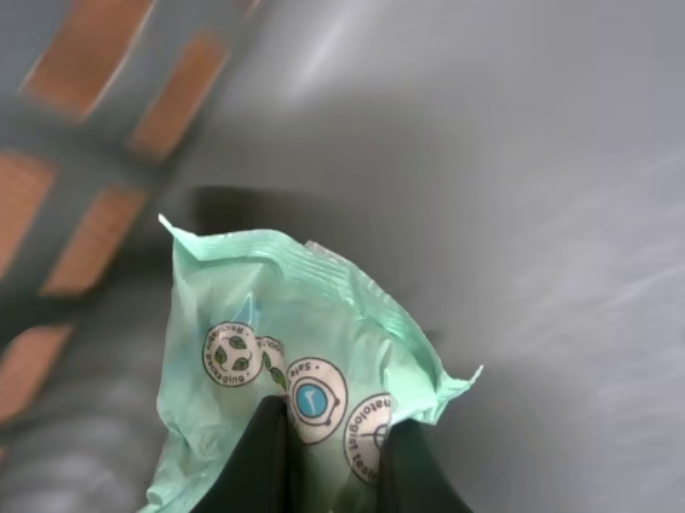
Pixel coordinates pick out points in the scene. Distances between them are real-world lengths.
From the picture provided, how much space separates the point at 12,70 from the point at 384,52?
0.077 meters

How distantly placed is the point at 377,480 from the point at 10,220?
78 mm

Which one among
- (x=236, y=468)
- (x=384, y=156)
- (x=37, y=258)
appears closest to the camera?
(x=236, y=468)

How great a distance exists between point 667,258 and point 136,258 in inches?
4.75

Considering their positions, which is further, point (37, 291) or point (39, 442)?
point (39, 442)

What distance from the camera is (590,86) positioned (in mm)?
103

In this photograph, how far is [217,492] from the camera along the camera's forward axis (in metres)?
0.060

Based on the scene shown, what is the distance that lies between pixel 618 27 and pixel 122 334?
136 mm

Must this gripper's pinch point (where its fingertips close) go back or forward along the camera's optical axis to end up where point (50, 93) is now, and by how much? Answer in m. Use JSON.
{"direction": "back", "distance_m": 0.020}

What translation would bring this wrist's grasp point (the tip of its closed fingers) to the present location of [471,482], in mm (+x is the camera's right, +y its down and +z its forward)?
(35, 18, 12)

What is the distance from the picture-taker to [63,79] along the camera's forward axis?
76 millimetres

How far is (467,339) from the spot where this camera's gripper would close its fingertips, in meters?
0.039

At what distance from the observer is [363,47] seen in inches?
4.40

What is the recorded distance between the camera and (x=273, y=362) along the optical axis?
0.301ft

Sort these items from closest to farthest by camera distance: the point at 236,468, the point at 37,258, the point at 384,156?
the point at 236,468 → the point at 37,258 → the point at 384,156

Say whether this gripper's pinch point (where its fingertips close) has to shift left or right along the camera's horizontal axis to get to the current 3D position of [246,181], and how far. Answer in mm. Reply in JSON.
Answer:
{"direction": "left", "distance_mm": 20}

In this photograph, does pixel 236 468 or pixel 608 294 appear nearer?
pixel 236 468

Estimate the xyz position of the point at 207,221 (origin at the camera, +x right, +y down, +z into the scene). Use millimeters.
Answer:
(-35, -9, 118)

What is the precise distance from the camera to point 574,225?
104 millimetres

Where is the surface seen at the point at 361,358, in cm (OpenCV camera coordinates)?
(0.4, 1.9, 8.6)

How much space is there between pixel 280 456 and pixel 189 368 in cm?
3.4

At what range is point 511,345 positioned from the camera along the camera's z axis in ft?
0.348

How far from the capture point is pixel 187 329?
0.328ft

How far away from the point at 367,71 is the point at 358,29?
0.42 inches

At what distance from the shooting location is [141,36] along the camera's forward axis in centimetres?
8.4

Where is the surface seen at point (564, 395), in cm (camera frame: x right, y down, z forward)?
(4.9, 3.1, 10.4)

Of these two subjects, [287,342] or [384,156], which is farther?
[384,156]
